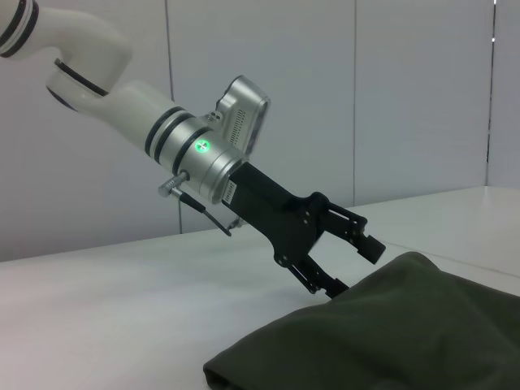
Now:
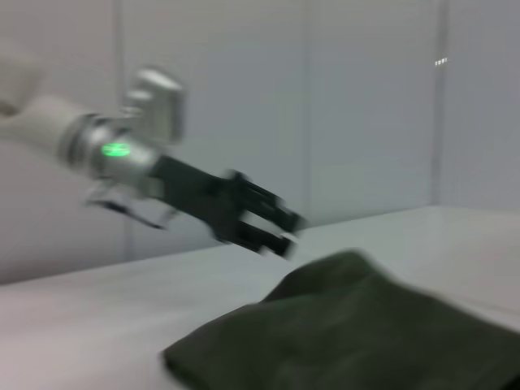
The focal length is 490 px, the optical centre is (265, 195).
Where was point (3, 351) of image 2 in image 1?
[69, 315]
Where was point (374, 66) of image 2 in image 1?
[427, 41]
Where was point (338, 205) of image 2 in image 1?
[386, 184]
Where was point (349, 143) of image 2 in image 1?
[399, 121]
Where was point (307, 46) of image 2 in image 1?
[358, 21]
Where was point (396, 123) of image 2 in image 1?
[448, 101]
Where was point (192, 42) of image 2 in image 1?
[243, 19]
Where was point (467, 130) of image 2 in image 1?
out of view
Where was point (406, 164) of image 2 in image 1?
[458, 143]
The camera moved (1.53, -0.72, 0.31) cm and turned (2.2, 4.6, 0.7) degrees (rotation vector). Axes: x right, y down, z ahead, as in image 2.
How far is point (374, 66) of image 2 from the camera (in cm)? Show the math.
In image 1: (427, 41)
Lens distortion: small
Without the rotation = (427, 41) rotated by (-2.2, -4.6, -0.7) degrees = (381, 63)
Parallax in x = 381 - 374 = 7 px, too small to triangulate
Depth ≈ 115.0 cm
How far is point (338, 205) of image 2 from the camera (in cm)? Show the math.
In image 1: (386, 184)
Lens distortion: small
Without the rotation = (386, 184) rotated by (-2.2, -4.6, -0.7) degrees = (345, 202)
Parallax in x = 345 - 338 = 7 px, too small to triangulate
Depth ≈ 115.2 cm
